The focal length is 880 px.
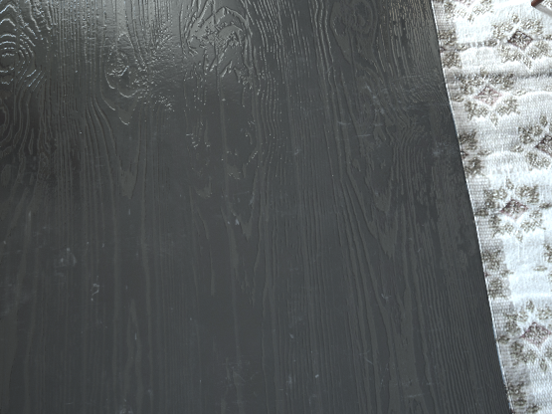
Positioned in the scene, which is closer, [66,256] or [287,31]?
[66,256]

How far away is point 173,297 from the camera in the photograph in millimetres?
1792

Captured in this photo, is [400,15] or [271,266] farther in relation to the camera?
[400,15]

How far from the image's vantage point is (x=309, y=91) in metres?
1.95

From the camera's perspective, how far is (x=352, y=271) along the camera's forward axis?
1782 millimetres

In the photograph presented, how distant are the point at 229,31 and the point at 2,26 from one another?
54 cm

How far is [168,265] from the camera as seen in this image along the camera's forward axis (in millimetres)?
1820

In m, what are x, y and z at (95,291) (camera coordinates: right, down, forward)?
(-0.37, 0.17, 1.81)

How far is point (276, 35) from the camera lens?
2011 millimetres

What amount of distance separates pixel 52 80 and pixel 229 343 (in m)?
0.75

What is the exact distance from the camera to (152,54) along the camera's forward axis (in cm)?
202

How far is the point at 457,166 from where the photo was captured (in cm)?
185

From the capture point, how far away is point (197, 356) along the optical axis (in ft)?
5.71

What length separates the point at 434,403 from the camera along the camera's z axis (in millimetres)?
1670

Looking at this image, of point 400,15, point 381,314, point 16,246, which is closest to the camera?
point 381,314

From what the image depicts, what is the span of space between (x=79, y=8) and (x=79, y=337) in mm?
795

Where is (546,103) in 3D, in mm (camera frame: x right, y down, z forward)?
(581, -221, 1878)

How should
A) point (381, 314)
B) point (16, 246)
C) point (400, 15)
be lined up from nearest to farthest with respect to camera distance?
1. point (381, 314)
2. point (16, 246)
3. point (400, 15)

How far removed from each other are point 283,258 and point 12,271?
56 centimetres

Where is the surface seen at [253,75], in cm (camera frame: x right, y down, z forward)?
(-5, -30, 198)

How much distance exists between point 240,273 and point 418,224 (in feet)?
1.24

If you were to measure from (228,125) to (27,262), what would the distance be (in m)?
0.51

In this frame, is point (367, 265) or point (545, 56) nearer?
point (367, 265)
